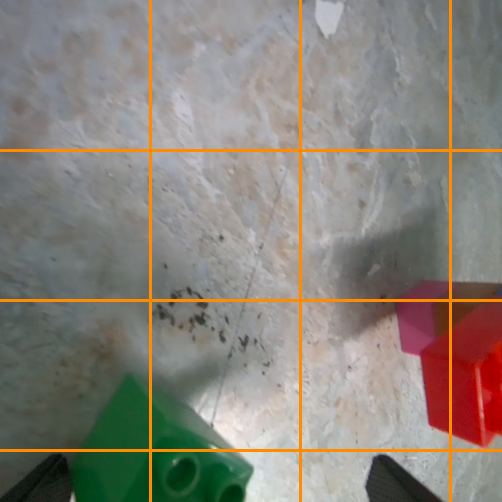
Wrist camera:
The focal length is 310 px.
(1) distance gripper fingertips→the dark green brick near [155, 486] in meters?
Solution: 0.026 m
